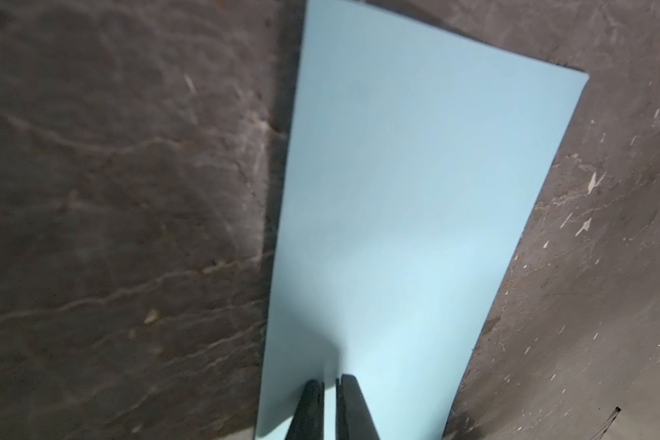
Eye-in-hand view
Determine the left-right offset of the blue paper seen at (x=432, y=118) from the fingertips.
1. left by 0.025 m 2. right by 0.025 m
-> 2
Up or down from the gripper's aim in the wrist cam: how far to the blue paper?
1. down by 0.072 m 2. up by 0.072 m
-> 2
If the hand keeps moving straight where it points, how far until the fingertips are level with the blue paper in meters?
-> 0.015 m.
